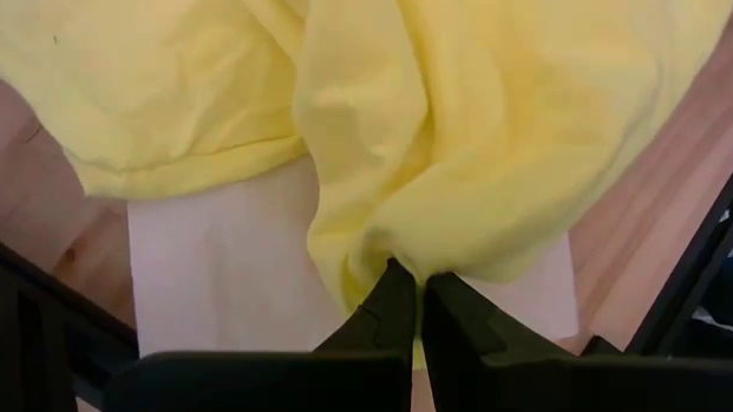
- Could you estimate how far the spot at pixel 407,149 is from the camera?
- 11.3 centimeters
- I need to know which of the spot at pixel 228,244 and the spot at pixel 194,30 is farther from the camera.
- The spot at pixel 228,244
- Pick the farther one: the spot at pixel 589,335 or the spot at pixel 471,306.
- The spot at pixel 589,335
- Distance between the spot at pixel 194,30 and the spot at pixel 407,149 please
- 7.8 centimeters
